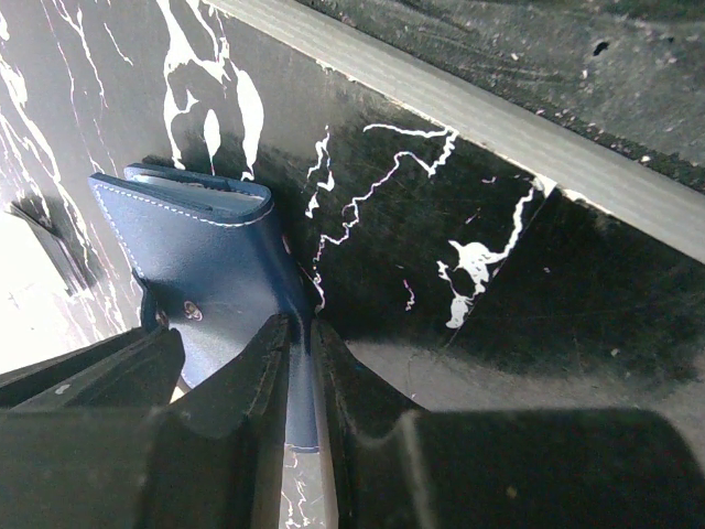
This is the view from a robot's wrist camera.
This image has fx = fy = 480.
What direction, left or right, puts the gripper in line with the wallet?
left
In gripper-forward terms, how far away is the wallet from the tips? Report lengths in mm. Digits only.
12
